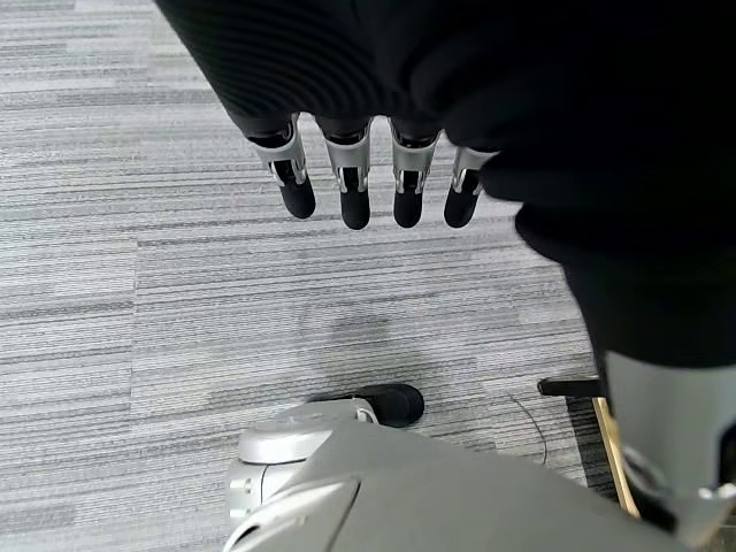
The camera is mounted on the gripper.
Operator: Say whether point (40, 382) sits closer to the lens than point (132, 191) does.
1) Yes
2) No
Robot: 1
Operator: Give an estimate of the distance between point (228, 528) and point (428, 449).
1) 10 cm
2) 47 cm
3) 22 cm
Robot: 2
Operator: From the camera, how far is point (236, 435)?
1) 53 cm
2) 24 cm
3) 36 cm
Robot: 1
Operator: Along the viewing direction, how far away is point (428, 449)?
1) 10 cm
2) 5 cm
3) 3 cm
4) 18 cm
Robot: 4
